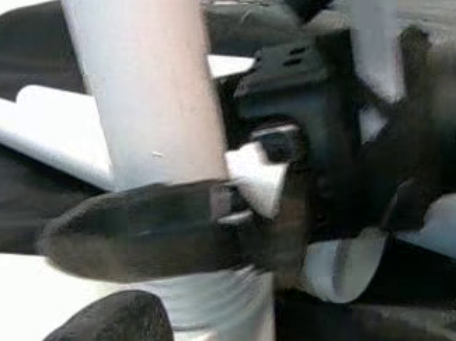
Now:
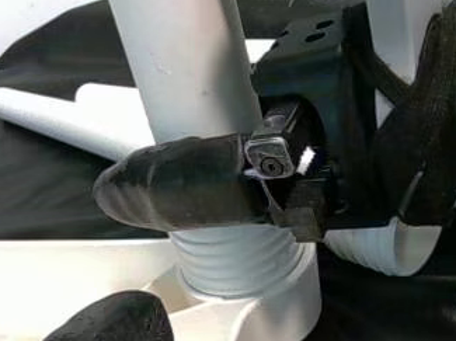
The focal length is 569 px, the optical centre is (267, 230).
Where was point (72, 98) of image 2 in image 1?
[13, 99]
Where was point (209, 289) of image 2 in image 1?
hidden
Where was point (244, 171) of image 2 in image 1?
moved
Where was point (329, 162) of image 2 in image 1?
moved
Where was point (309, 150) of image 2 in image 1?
moved
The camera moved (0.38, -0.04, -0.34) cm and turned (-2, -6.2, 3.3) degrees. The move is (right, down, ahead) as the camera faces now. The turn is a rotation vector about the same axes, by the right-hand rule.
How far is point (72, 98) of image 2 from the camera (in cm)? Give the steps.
Match in image 1: (13, 99)
Lens distortion: small
Without the rotation = (13, 99) rotated by (2, 6.2, -3.3) degrees = (75, 96)
Parallax in x = 75 - 72 = 3 px, too small to triangulate
Estimated depth ~ 42.0 cm
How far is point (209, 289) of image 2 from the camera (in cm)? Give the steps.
Match in image 1: hidden, so can't triangulate
Estimated depth ~ 20.1 cm
